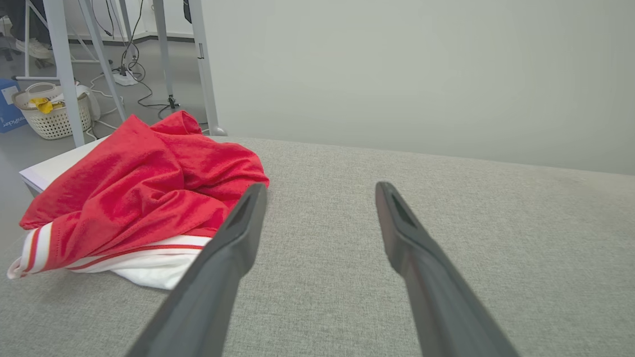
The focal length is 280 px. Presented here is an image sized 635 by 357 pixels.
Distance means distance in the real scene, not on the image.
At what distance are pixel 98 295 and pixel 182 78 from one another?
5.503 ft

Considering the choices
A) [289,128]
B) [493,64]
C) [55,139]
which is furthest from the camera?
[55,139]

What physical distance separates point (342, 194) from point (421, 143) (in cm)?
38.9

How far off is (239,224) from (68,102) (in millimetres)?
1018

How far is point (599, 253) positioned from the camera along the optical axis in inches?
10.83

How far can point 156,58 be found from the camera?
6.147ft

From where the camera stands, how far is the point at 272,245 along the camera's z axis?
0.836 feet

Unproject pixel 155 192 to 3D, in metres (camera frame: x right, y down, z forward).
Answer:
(-0.133, 0.012, 0.219)

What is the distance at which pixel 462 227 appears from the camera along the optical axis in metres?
0.293

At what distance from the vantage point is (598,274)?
0.833ft

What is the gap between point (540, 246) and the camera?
0.911ft

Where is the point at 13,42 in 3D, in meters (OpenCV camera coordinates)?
(-1.808, -0.811, 1.444)

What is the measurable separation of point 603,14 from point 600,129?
0.782ft

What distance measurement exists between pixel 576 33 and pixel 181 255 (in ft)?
2.297

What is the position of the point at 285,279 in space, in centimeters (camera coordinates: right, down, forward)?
(-2.6, 8.4, 22.8)

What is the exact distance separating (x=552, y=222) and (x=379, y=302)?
0.794 ft

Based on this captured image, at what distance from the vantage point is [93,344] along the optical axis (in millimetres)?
179

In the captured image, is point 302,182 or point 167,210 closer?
point 167,210

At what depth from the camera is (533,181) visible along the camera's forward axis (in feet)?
1.257

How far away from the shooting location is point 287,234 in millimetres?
266

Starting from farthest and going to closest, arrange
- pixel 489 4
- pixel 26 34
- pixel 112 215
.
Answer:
1. pixel 26 34
2. pixel 489 4
3. pixel 112 215

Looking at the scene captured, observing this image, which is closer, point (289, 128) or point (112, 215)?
point (112, 215)

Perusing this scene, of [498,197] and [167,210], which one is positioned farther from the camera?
[498,197]
